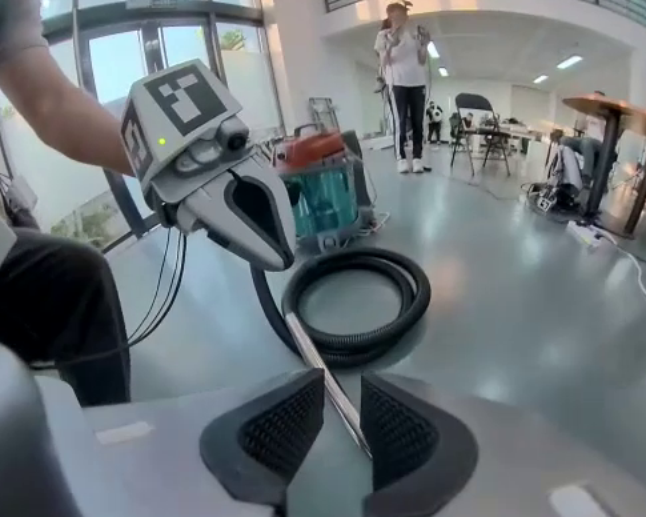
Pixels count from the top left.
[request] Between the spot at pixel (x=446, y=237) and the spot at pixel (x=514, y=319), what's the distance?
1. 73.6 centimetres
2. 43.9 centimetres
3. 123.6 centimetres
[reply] 2
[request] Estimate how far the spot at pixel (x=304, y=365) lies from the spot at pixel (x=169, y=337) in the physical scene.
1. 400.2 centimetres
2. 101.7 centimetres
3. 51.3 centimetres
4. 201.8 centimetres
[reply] 3
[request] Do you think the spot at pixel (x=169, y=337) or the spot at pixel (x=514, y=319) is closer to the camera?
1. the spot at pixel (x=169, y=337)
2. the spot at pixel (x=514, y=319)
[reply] 2
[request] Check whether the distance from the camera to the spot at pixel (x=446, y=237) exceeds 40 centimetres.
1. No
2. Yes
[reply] 2
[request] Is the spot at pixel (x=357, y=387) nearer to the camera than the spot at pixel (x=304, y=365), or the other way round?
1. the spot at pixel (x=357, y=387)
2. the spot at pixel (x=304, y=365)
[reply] 1
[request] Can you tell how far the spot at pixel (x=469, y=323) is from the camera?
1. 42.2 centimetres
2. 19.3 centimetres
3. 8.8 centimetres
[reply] 1
